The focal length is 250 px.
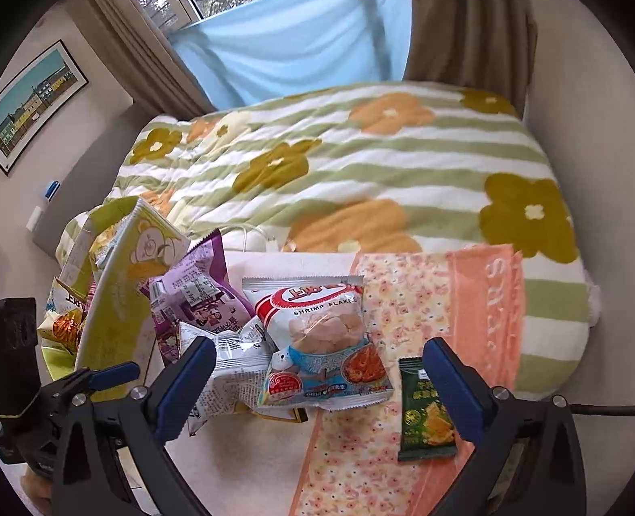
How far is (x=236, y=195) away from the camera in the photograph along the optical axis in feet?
2.30

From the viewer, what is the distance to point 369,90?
0.80 meters

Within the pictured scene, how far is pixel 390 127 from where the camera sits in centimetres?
65.3

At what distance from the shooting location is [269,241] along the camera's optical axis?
550mm

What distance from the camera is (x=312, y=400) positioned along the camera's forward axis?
0.16 meters

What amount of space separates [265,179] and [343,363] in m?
0.62

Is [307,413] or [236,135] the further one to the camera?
[236,135]

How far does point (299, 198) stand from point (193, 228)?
1.157ft

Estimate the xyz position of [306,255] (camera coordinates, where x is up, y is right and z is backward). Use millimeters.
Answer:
(3, -13, -299)

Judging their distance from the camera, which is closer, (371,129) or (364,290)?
(364,290)

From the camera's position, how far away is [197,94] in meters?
1.18

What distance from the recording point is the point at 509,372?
0.13 meters

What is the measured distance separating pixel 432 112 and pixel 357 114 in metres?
0.26

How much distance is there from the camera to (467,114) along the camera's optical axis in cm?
60.4

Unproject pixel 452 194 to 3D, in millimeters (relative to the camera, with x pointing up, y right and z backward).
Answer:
(143, 296, -474)

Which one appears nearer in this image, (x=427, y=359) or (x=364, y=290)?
(x=427, y=359)

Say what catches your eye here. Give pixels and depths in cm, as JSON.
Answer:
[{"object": "box", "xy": [123, 301], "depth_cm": 23.8}, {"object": "striped floral blanket", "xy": [357, 156], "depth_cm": 62.1}, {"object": "white bag", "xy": [228, 377], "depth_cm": 17.5}, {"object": "towel", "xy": [430, 301], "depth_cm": 21.9}, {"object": "dark green packet", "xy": [426, 410], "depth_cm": 16.4}]

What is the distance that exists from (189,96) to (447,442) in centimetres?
180.0
